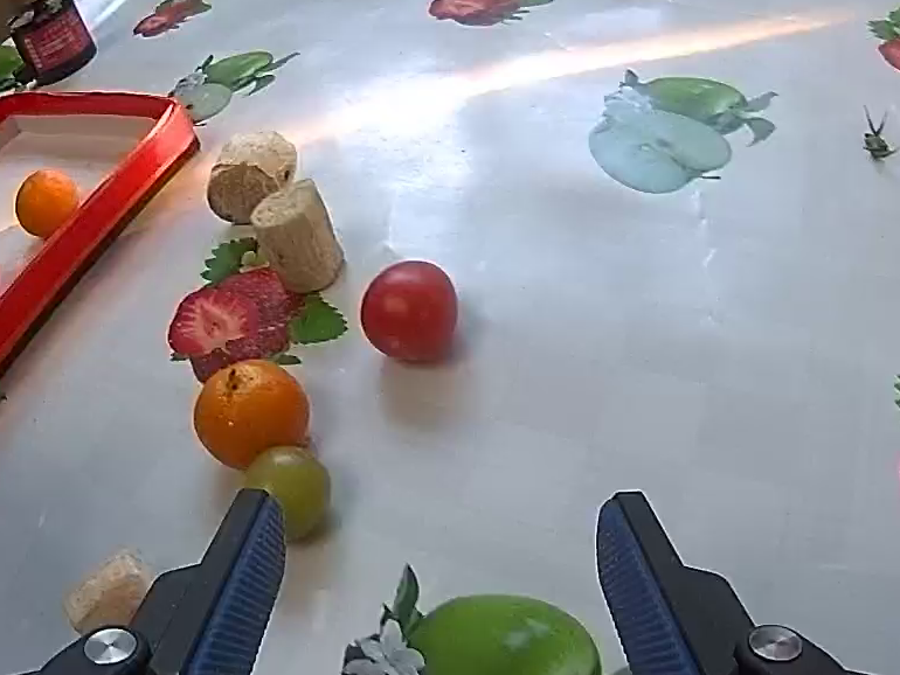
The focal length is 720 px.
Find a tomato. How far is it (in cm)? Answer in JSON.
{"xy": [407, 314], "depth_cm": 22.4}
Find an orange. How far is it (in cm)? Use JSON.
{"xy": [251, 410], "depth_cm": 20.5}
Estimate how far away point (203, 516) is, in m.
0.214
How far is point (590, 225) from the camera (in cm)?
26.4
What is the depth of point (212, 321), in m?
0.270
